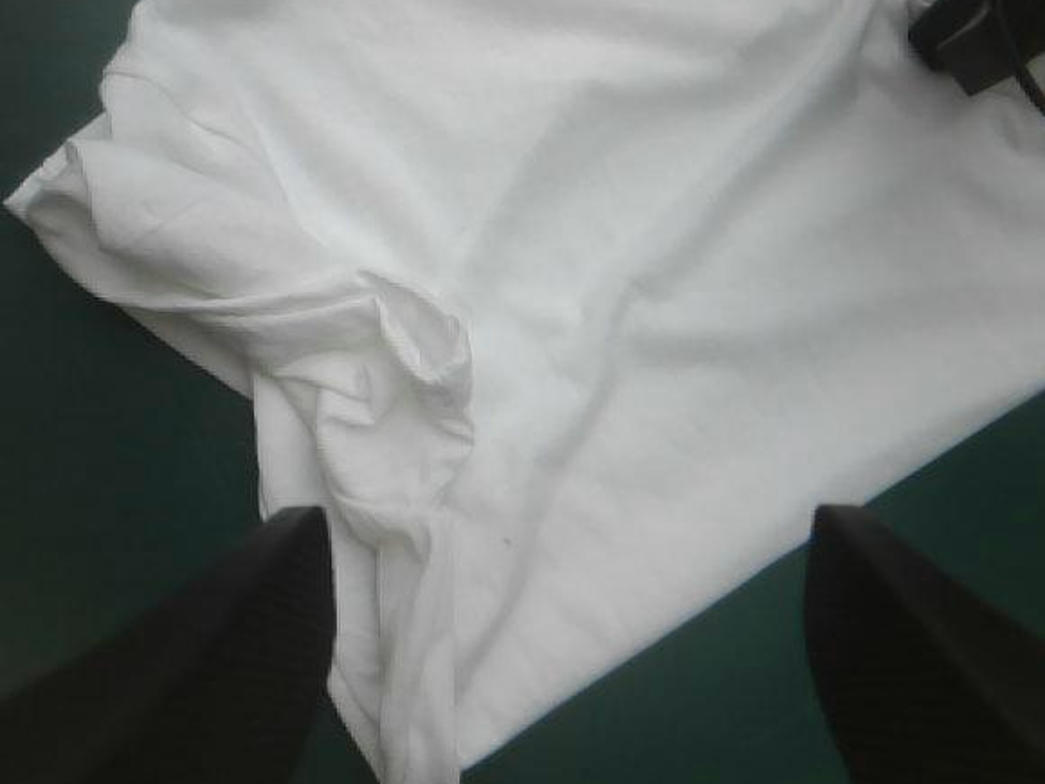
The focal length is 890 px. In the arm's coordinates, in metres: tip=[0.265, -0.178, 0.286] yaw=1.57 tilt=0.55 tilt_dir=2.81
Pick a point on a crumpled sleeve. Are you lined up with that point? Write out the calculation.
Crumpled sleeve: at (390, 390)
Going straight down, the gripper lands at: (467, 515)
Offset right in the picture ~ -0.026 m
Offset up in the picture ~ 0.044 m
Picture right, in the arm's axes = (cos(yaw), sin(yaw)) = (cos(1.57), sin(1.57)) = (0.001, 1.000)
Picture up, in the arm's axes = (-sin(yaw), cos(yaw)) = (-1.000, 0.001)
Move = offset right * picture right + offset up * picture up = -0.026 * (0.001, 1.000) + 0.044 * (-1.000, 0.001) = (-0.044, -0.026) m
Goal = tip + move = (0.265, -0.178) + (-0.044, -0.026) = (0.221, -0.204) m
Distance to move = sqrt((-0.044)**2 + (-0.026)**2) = 0.051 m
Lined up (within 0.02 m)? 0.051 >= 0.02, so no
